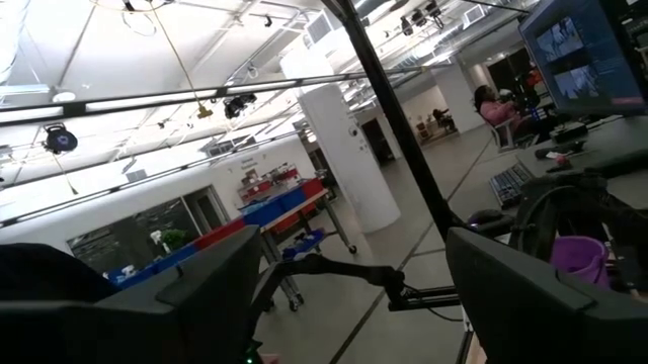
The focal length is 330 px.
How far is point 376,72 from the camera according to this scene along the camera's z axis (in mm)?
809

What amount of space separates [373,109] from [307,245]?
9.018 ft

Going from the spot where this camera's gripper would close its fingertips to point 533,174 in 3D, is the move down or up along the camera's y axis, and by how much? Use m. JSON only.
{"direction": "up", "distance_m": 0.049}

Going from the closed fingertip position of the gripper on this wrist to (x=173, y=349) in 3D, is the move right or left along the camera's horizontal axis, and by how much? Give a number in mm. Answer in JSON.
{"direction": "left", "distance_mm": 37}

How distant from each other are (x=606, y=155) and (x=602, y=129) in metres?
0.346

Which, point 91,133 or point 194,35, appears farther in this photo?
point 91,133

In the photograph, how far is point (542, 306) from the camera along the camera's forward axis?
66mm

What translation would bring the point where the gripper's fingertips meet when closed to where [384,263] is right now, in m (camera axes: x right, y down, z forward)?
(0.633, 0.851, 3.453)

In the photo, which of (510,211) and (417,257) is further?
(417,257)

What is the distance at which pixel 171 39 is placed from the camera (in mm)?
3457

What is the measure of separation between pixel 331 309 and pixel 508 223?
241.8 cm

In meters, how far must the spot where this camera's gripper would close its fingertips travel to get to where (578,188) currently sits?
0.504

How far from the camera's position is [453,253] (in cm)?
10.3

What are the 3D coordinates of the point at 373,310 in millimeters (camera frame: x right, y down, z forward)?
(411, 1085, 2790)

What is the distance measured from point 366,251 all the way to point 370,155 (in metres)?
1.319

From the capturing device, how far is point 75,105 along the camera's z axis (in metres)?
2.308

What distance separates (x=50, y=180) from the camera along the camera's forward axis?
15.198ft

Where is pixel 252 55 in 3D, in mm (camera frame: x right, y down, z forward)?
(-988, -1757, 4521)

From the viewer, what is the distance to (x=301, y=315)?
3341 millimetres

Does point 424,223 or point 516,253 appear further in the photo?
point 424,223

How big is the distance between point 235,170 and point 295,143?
114.8 cm

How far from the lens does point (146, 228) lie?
199.14 inches

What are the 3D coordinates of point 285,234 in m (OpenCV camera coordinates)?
(-0.533, 0.690, 4.459)

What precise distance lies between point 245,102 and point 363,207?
2484 mm

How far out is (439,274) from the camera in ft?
9.137

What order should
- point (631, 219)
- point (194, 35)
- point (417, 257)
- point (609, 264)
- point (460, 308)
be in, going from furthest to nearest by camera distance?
point (194, 35) > point (417, 257) > point (460, 308) > point (609, 264) > point (631, 219)

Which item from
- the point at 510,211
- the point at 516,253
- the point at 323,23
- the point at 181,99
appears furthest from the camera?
the point at 323,23
